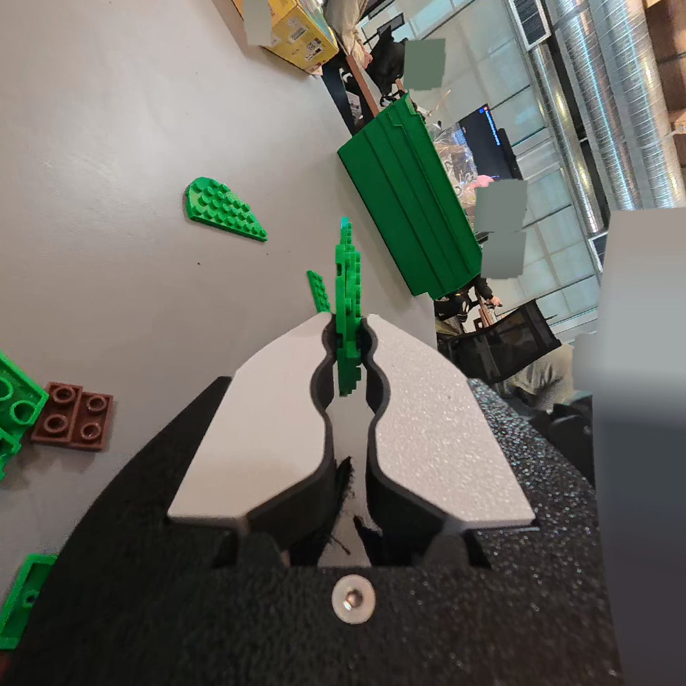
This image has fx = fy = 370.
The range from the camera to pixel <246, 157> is 274 millimeters.
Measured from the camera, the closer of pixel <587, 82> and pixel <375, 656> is pixel <375, 656>.
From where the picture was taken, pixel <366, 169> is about 565 millimeters away.
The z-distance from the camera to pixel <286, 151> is 357 millimeters.
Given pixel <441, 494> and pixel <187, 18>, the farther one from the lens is pixel <187, 18>.
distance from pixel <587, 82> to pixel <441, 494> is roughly 6036 millimeters
